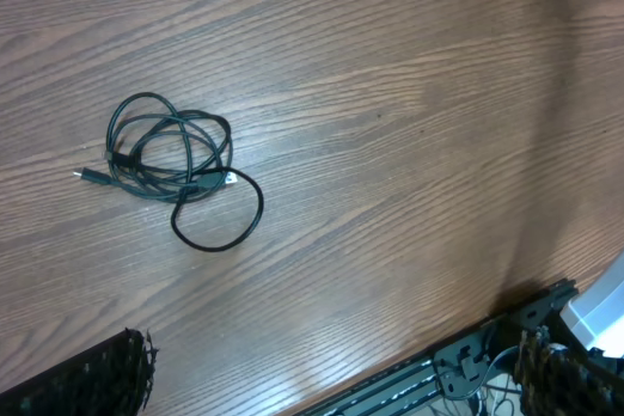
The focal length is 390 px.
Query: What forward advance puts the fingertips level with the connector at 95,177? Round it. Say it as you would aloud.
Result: Thirty centimetres
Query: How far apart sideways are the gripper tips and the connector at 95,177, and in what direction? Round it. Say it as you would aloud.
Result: Twenty-five centimetres left
